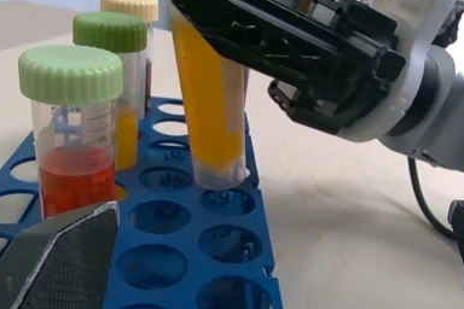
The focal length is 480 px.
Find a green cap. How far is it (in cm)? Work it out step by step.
Pixel: (59, 75)
Opposite edges: (19, 74), (122, 74)
Size in the image = 122 − 19 = 103 px
True size ≈ 3.3 cm
Distance from the camera = focal length × true size ÷ size in the image = 480 × 3.3 ÷ 103 = 15.4 cm
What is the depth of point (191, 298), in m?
0.172
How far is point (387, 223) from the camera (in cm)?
32.1
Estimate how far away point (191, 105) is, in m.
0.220
